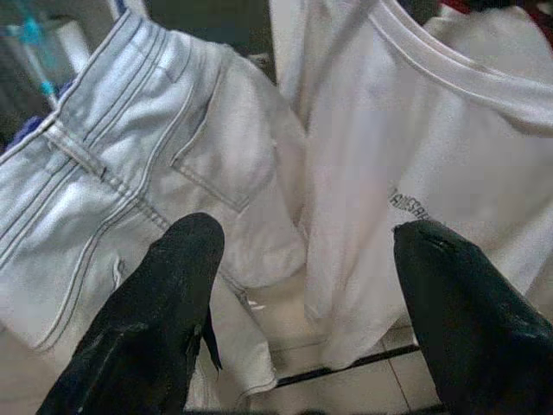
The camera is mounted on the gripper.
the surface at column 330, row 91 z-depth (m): 0.47
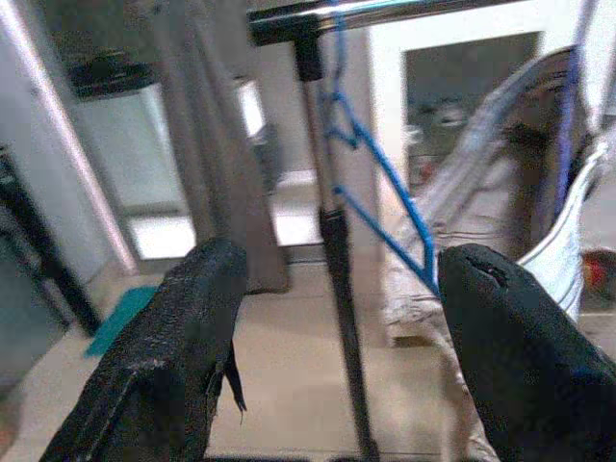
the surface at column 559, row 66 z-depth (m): 0.31
